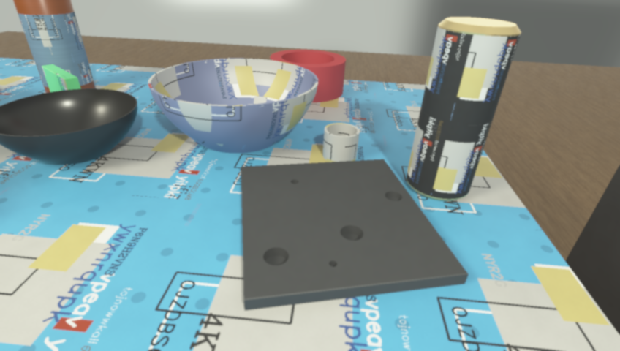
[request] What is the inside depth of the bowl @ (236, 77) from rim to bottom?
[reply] 5.6 centimetres
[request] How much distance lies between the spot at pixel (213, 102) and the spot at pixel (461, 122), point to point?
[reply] 28.0 centimetres
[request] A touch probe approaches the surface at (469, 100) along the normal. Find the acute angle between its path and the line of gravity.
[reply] 90 deg
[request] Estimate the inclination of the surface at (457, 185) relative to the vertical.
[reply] 0 deg
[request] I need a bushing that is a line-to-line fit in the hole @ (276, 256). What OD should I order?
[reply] 1.6 centimetres
